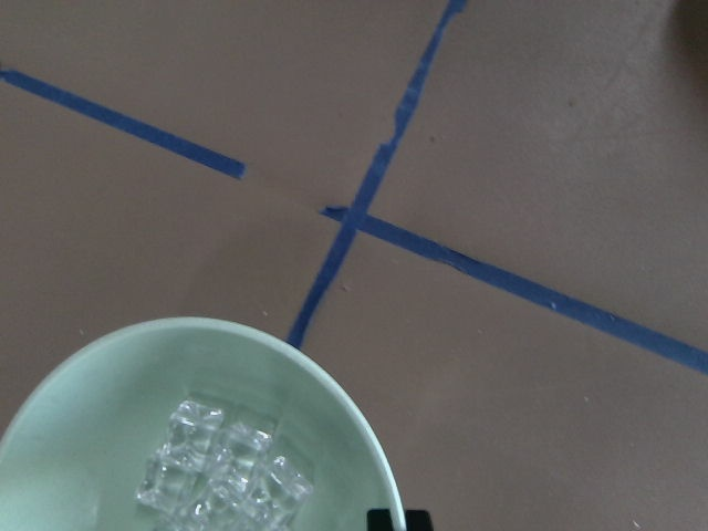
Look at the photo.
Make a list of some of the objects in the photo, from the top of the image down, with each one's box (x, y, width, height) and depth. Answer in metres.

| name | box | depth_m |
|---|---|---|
| clear plastic ice cube | [162, 400, 61, 72] | 0.209 |
| clear plastic ice cube | [207, 423, 65, 80] | 0.211 |
| clear plastic ice cube | [136, 455, 61, 58] | 0.208 |
| clear plastic ice cube | [241, 456, 72, 74] | 0.211 |

